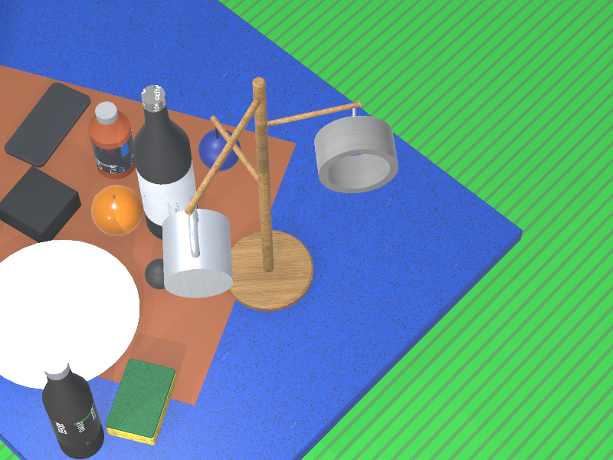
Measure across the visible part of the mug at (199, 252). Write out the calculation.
Real size ≈ 7.7 cm
Opposite edges: (163, 254), (231, 251)
Apparent size = √((231 − 163)² + (254 − 251)²) = 68 px
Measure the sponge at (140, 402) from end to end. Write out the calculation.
Real size ≈ 10.5 cm
Opposite edges: (128, 439), (153, 364)
Apparent size = √((153 − 128)² + (439 − 364)²) = 79 px
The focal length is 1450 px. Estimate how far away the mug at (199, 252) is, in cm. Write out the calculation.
Distance = focal length × real size / apparent size = 1450 × 7.7 / 68 = 164.2 cm
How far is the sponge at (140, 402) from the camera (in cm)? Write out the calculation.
Distance = focal length × real size / apparent size = 1450 × 10.5 / 79 = 192.7 cm
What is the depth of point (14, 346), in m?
1.972
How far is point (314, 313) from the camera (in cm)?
200.3
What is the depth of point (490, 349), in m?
2.843
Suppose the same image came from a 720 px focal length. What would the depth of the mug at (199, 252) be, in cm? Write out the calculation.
Distance = focal length × real size / apparent size = 720 × 7.7 / 68 = 81.5 cm
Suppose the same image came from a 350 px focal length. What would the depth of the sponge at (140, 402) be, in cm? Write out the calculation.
Distance = focal length × real size / apparent size = 350 × 10.5 / 79 = 46.5 cm
